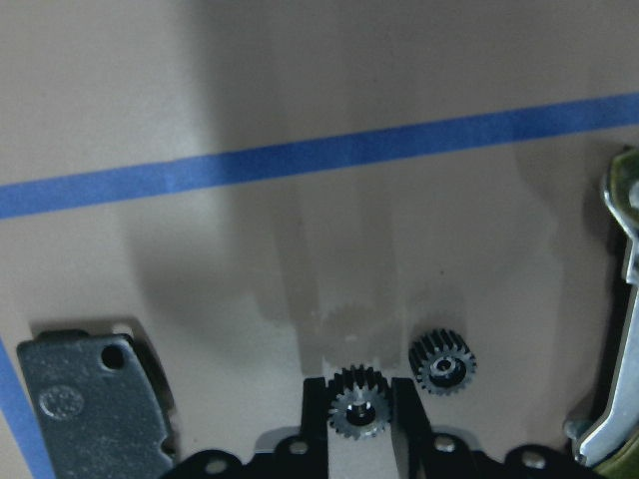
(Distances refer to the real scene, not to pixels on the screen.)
* **range the spot at (462, 426) to the spot at (464, 307):** 5.3 centimeters
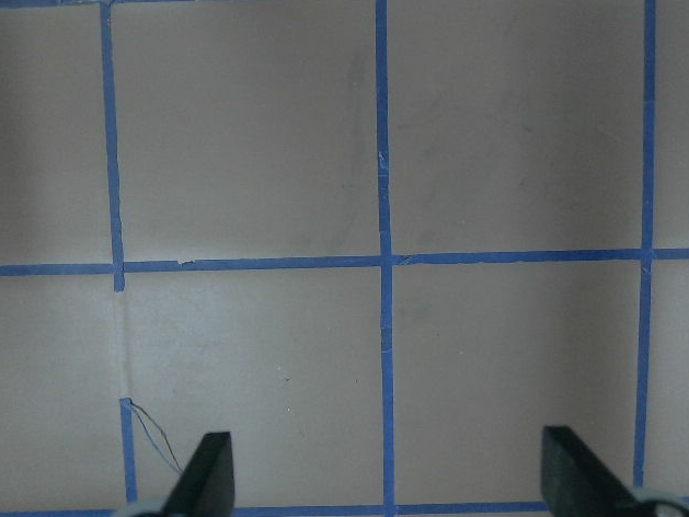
* **range the spot at (193, 101) to the spot at (207, 262):** 14.5 centimeters
